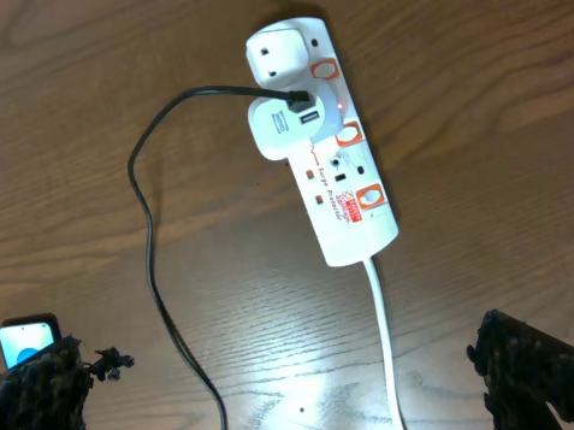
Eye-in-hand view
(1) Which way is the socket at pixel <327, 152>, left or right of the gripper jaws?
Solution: Right
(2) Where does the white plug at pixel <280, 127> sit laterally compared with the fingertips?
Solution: Right by 11mm
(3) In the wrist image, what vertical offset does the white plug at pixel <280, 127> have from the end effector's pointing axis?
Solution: Up by 9mm
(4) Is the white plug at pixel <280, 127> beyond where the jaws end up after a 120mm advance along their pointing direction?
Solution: Yes
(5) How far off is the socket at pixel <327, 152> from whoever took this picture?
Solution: 317mm
